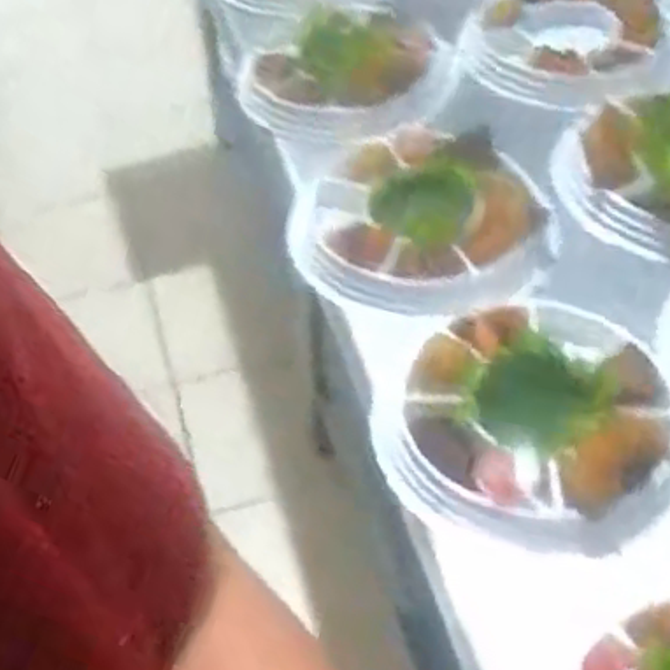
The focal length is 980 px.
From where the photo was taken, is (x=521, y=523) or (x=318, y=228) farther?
(x=318, y=228)

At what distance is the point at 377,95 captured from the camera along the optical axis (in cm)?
101.3

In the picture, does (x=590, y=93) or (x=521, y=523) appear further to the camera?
(x=590, y=93)

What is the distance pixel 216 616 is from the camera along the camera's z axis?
1.065 ft

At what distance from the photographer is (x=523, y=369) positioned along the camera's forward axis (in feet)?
2.369

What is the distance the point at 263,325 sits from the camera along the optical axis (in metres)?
2.179

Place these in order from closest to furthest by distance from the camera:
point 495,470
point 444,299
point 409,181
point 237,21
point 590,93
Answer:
point 495,470
point 444,299
point 409,181
point 590,93
point 237,21

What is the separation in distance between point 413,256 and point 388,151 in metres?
0.141

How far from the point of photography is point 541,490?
653 millimetres

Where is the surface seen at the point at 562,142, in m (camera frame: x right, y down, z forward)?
(0.202, -0.170, 0.880)

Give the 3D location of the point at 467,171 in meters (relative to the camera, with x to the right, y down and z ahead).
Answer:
(0.117, -0.145, 0.871)

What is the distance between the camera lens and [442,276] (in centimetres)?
80.2

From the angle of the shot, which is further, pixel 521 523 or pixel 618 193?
pixel 618 193

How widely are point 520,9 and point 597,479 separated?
1.983 ft

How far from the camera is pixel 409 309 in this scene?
31.51 inches

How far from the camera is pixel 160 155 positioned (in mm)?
2326

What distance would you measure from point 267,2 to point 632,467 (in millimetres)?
733

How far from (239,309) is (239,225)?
7.38 inches

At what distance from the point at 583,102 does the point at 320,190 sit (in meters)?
0.289

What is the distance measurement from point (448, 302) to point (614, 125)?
0.970ft

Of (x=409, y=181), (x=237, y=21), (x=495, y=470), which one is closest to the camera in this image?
(x=495, y=470)

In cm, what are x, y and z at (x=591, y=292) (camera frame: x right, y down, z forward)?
(21.3, -3.6, 82.1)

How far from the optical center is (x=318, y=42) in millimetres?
1071
